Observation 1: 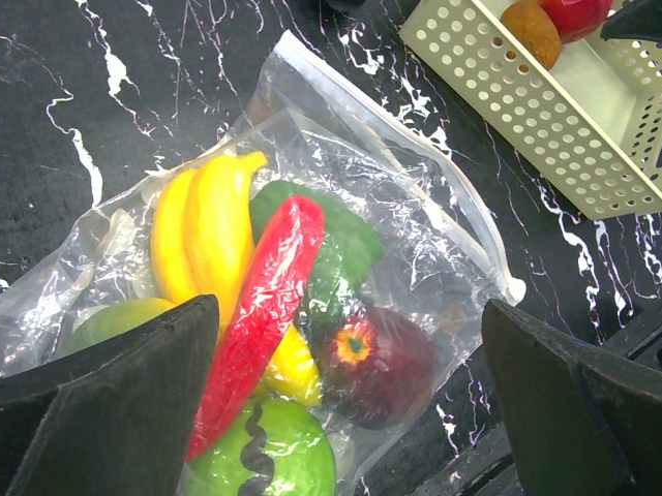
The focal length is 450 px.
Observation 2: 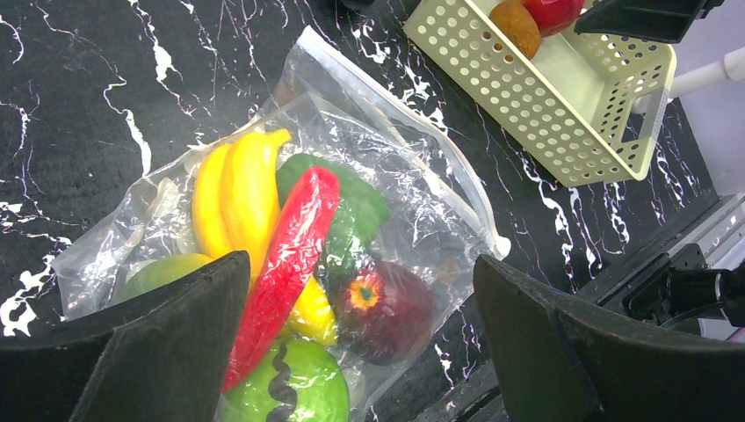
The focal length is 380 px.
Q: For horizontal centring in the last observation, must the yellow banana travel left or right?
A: Right.
